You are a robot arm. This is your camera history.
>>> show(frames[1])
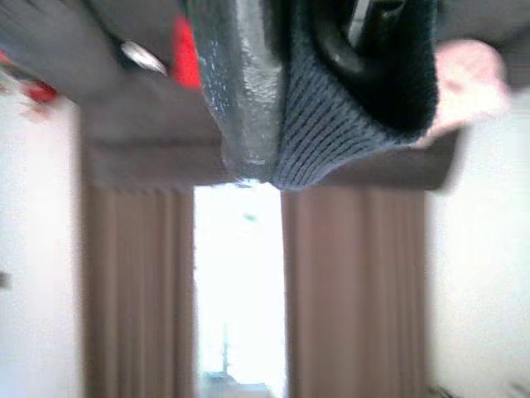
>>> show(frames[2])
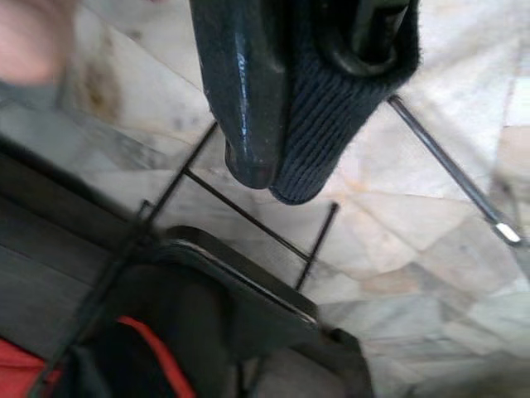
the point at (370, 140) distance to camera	82.4 cm
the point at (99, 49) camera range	78.1 cm
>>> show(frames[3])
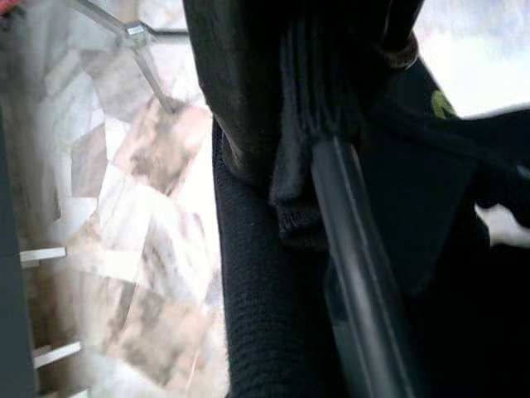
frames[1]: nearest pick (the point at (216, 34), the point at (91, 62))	the point at (216, 34)
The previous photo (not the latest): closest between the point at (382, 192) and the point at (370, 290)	the point at (382, 192)
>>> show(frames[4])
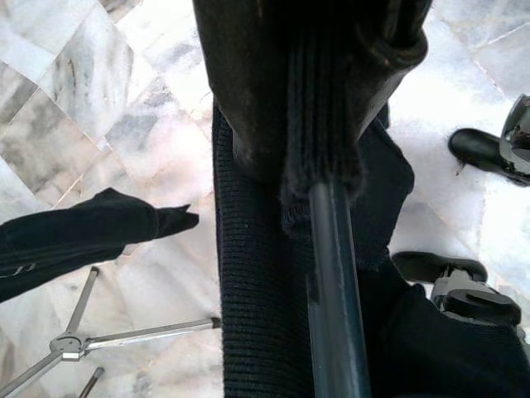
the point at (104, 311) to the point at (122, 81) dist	71.4 cm
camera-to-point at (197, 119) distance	89.7 cm
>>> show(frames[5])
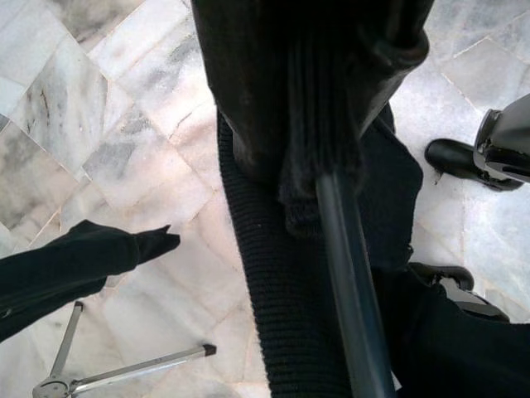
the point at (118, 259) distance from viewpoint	48.7 cm
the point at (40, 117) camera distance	100.8 cm
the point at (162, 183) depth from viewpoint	91.4 cm
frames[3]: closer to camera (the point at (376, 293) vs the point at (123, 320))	the point at (376, 293)
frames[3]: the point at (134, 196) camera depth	118.0 cm
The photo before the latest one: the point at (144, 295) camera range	100.2 cm
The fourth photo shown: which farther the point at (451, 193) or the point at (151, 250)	the point at (151, 250)
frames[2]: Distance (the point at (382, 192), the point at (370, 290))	42.5 cm
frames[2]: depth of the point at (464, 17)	63.9 cm
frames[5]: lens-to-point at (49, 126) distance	100.0 cm
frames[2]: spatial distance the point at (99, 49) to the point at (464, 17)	79.2 cm
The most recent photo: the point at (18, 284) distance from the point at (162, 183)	56.1 cm
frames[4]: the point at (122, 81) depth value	96.2 cm
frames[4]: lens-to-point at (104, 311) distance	105.2 cm
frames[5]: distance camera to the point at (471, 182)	69.7 cm
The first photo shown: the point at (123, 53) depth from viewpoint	109.1 cm
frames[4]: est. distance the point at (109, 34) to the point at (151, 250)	64.5 cm
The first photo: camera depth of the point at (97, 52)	97.2 cm
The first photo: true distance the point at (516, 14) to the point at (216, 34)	123.4 cm
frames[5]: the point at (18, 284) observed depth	37.3 cm
